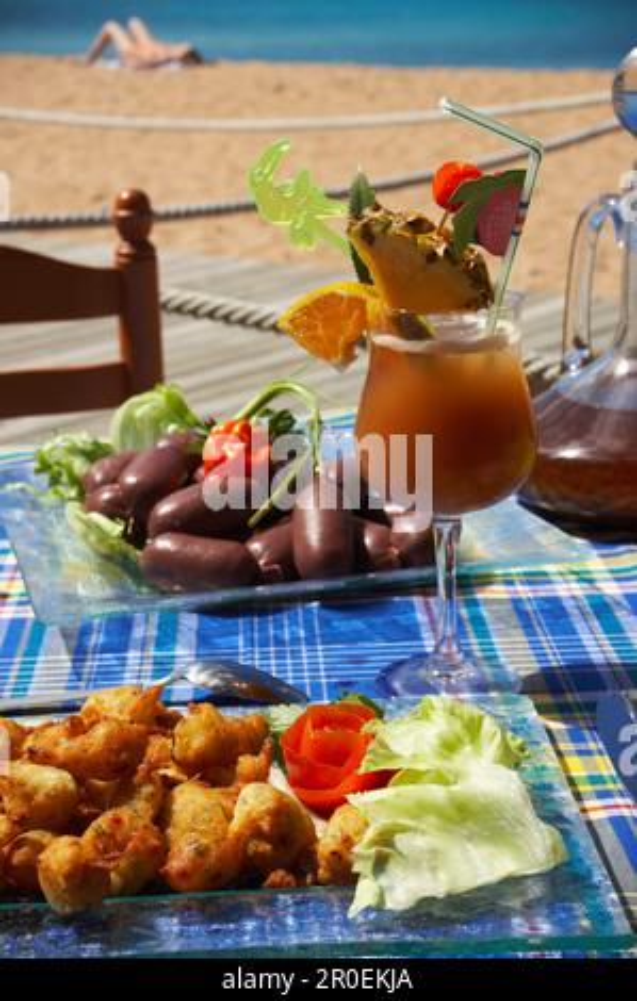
The estimated depth of the spot at 486,307 from the camera is one hundred thirty-two centimetres.
The camera sees the drinking straw seen at 523,197 at a depth of one hundred twenty-seven centimetres.
Along the camera's viewing axis, the tomato rose garnish seen at 329,755 is one hundred nineteen centimetres out.
Relative to the camera, the fried fritter seen at 88,748 sits at a depth of one hundred fourteen centimetres.
The z-distance from the camera to the spot at 450,744 is one hundred seventeen centimetres.
The spot at 486,188 sits one hundred twenty-six centimetres from the camera.
The fried fritter seen at 88,748 and the drinking straw seen at 523,197 sit about forty centimetres from each other.
The distance between the lens and the spot at 635,524 is one hundred sixty-two centimetres.
